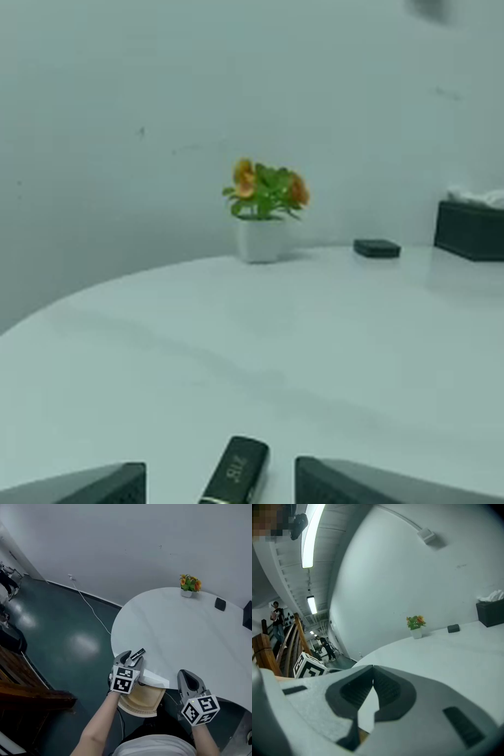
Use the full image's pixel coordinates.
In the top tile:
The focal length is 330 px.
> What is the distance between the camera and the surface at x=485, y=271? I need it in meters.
0.505
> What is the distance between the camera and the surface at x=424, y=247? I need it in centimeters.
65.7
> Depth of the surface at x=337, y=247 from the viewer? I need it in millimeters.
633
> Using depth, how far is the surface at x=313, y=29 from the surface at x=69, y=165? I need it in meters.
0.503
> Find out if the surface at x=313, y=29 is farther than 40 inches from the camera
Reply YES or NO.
NO.
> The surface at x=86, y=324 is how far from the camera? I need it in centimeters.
29.9
